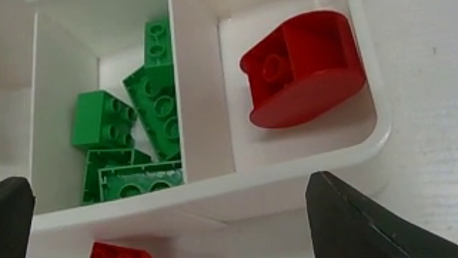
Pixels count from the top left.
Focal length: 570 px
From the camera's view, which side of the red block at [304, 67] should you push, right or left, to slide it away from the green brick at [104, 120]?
Left
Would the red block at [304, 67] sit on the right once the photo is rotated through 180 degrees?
No
